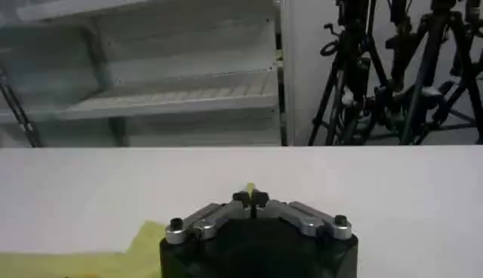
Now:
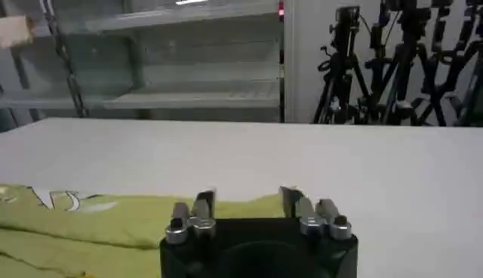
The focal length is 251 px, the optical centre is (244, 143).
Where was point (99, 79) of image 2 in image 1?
[49, 83]
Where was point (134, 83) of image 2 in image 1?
[99, 84]
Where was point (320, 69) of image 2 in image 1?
[324, 53]
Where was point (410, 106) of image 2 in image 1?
[439, 92]
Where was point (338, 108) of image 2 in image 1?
[352, 102]
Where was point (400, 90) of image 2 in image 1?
[428, 73]
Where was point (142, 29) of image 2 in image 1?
[102, 17]
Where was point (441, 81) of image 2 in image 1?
[476, 58]
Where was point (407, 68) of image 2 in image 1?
[438, 45]
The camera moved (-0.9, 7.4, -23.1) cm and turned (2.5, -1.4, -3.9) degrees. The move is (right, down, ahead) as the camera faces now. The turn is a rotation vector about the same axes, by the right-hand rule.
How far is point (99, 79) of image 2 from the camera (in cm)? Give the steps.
Match in image 1: (49, 83)
Lens distortion: small
Without the rotation = (49, 83) rotated by (-2.5, 1.4, 3.9) degrees = (65, 83)
Parallax in x = 65 − 99 = -34 px
Pixels from centre = 65 − 244 = -179 px
Depth = (focal length × move right − pixels from centre × move ahead) / parallax = (251 × (-0.9) − (-179) × (-23.1)) / (-34) = (-225.9 − 4134.9) / (-34) = -4360.8 / (-34) = 128.3 cm
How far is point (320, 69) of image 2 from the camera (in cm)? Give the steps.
Match in image 1: (324, 53)
Lens distortion: small
Without the rotation = (324, 53) rotated by (-2.5, 1.4, 3.9) degrees = (335, 70)
Parallax in x = 335 − 320 = 15 px
Pixels from centre = 335 − 244 = 91 px
Depth = (focal length × move right − pixels from centre × move ahead) / parallax = (251 × (-0.9) − 91 × (-23.1)) / 15 = (-225.9 − (-2102.1)) / 15 = 1876.2 / 15 = 125.1 cm
